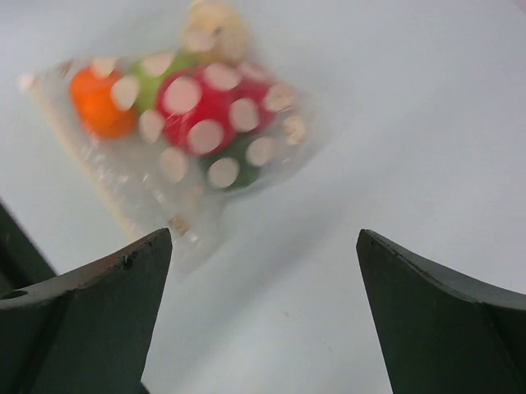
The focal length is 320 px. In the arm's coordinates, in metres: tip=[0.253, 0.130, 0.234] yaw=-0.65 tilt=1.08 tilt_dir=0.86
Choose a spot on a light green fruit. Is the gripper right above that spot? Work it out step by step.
Light green fruit: pixel (150, 78)
Going straight down, the gripper lands at: (242, 250)
Gap right in the picture ~ -0.088 m
Gap up in the picture ~ 0.148 m
Picture right, in the arm's axes = (cos(yaw), sin(yaw)) = (cos(-0.65), sin(-0.65)) = (0.796, -0.605)
Picture up, in the arm's axes = (-sin(yaw), cos(yaw)) = (0.605, 0.796)
Move = gap right * picture right + gap up * picture up = -0.088 * (0.796, -0.605) + 0.148 * (0.605, 0.796) = (0.019, 0.171) m
Goal = tip + move = (0.253, 0.130) + (0.019, 0.171) = (0.272, 0.301) m
Distance to move = sqrt(0.019**2 + 0.171**2) = 0.172 m
Lined up (within 0.02 m)? 0.172 >= 0.02, so no
